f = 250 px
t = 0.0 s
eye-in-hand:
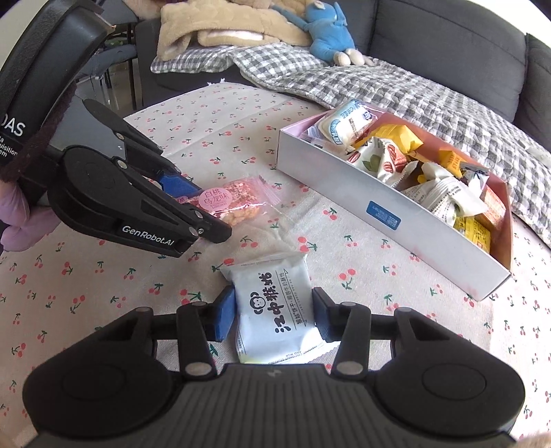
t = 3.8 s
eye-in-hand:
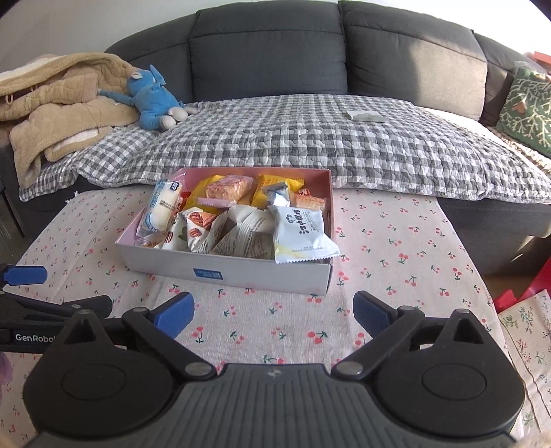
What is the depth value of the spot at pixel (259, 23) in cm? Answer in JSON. {"estimate_cm": 69.6}
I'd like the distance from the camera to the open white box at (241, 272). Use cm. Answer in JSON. {"estimate_cm": 25.2}
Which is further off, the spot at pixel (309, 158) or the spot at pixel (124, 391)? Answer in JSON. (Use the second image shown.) {"estimate": "spot at pixel (309, 158)"}
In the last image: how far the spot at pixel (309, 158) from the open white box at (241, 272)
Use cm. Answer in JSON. {"estimate_cm": 24.5}
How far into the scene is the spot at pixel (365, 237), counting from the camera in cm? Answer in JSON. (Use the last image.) {"estimate_cm": 31.8}
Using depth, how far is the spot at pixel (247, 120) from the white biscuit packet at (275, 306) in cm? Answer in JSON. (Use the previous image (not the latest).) {"estimate_cm": 31.7}
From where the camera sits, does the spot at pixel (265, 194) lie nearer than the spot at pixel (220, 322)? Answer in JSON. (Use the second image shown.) {"estimate": false}
